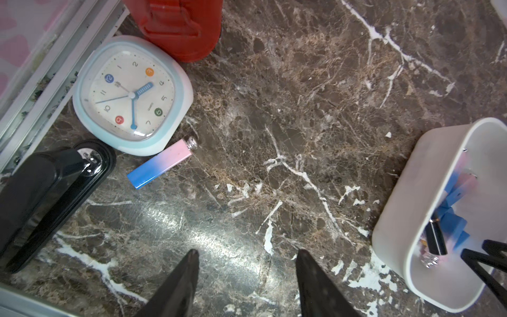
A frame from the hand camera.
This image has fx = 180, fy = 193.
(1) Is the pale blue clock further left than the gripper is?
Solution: yes
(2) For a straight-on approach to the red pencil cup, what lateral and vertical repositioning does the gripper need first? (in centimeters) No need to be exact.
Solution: left: 5 cm / up: 11 cm
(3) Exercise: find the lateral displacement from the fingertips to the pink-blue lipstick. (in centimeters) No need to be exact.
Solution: left: 10 cm
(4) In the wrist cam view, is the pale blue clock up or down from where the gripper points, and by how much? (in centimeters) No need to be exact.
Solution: up: 6 cm
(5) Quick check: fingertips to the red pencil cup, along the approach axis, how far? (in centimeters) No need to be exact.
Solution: 10 cm
